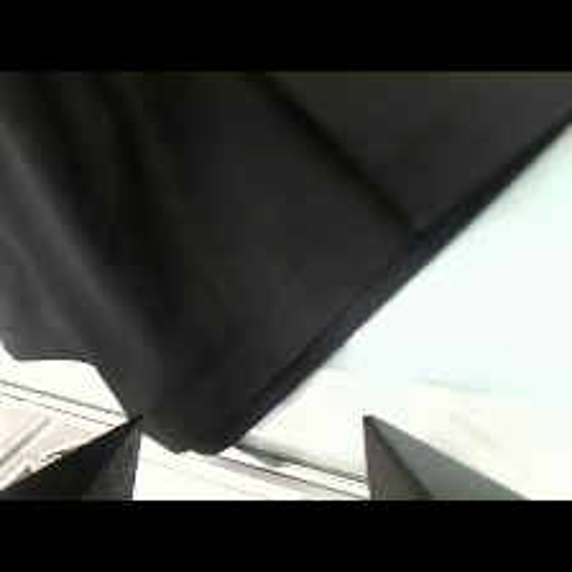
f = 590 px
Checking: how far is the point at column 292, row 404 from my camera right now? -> The camera is 25.7cm from the point at column 292, row 404.
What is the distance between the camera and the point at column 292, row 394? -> Looks like 25.3cm.
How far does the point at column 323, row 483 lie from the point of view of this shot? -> Its depth is about 28.3cm.
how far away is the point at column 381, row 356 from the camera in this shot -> Around 21.2cm.
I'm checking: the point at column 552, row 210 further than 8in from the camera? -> No
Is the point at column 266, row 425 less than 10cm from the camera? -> No
